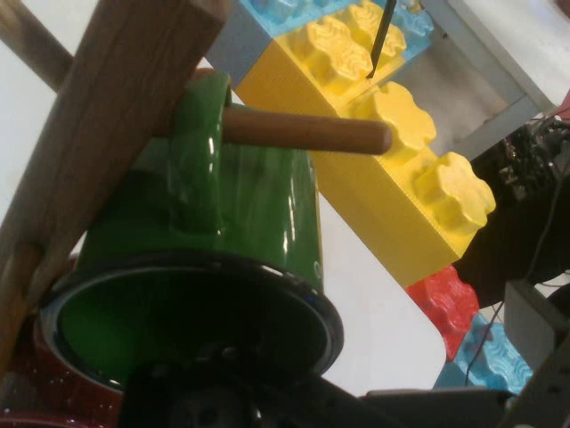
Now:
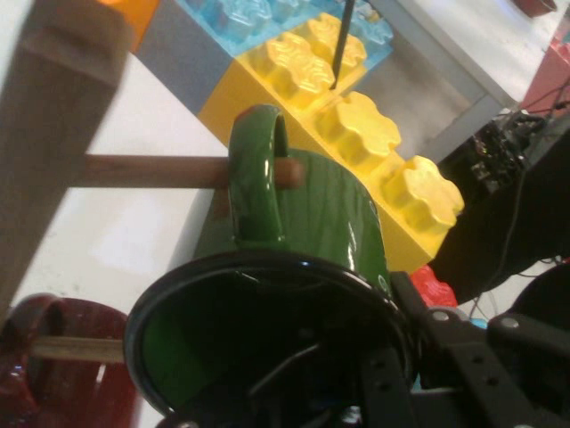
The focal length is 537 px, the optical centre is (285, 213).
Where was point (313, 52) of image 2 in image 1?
[353, 38]
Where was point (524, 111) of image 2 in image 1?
[557, 117]
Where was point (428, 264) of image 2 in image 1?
[453, 264]
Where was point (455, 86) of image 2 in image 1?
[493, 85]
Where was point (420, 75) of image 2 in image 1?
[453, 73]
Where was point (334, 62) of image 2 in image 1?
[373, 51]
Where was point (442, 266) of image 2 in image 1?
[467, 267]
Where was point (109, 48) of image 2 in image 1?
out of view
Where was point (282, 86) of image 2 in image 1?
[320, 71]
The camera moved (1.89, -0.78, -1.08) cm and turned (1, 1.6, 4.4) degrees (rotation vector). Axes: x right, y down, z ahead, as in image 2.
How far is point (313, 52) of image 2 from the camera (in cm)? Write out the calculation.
In image 1: (353, 38)
Lens distortion: small
Without the rotation = (353, 38) rotated by (-1, -1.6, -4.4) degrees = (324, 45)
Parallax in x = 324 - 313 = 11 px
Pixels from centre = 324 - 285 = 39 px
Depth = (focal length * move right - pixels from centre * move ahead) / parallax = (537 * 1.89 - 39 * (-1.08)) / 11 = (1014.93 - (-42.12)) / 11 = 1057.05 / 11 = 96.1 cm
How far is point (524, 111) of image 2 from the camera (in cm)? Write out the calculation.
In image 1: (557, 117)
Lens distortion: small
Without the rotation = (557, 117) rotated by (-1, -1.6, -4.4) degrees = (530, 108)
Parallax in x = 530 - 524 = 6 px, too small to triangulate
Depth: about 213.4 cm
